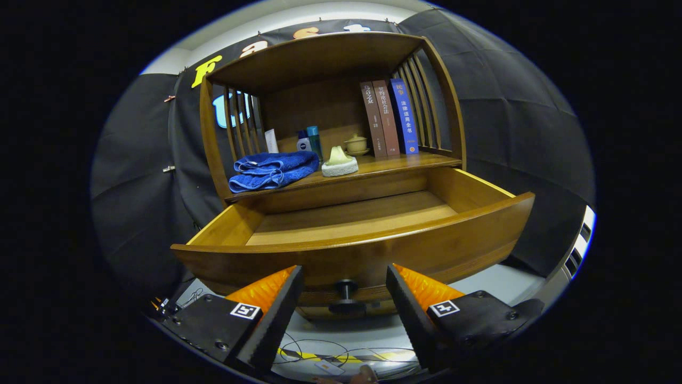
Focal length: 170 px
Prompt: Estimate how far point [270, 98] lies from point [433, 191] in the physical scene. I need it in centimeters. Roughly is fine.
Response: The distance is about 71 centimeters.

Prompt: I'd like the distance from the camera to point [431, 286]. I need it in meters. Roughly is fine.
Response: Maybe 0.09 meters.

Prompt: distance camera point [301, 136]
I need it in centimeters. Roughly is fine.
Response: 56 centimeters from the camera.

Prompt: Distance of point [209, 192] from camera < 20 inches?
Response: no

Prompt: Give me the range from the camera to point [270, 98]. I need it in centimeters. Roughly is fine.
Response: Roughly 54 centimeters.

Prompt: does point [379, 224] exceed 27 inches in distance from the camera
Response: no

